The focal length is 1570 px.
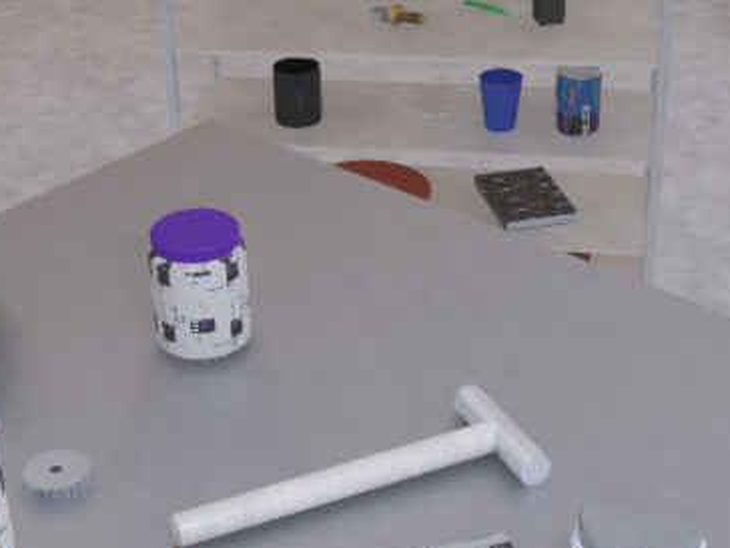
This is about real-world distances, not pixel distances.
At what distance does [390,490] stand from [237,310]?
0.803 feet

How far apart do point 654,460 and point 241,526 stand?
1.090ft

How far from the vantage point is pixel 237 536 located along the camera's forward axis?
1177mm

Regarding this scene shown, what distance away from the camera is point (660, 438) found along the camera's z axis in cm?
127.4

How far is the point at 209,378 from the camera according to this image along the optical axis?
1364mm

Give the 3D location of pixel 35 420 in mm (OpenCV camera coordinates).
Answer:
(-279, 124, 1315)

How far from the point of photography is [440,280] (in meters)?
1.502

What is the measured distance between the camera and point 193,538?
3.800 ft

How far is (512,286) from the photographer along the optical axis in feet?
4.884

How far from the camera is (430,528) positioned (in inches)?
46.51

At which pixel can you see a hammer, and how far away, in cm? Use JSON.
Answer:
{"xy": [374, 472], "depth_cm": 120.9}

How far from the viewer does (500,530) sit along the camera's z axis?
1.178 meters

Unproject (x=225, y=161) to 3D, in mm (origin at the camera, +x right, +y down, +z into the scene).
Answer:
(-155, -125, 1739)
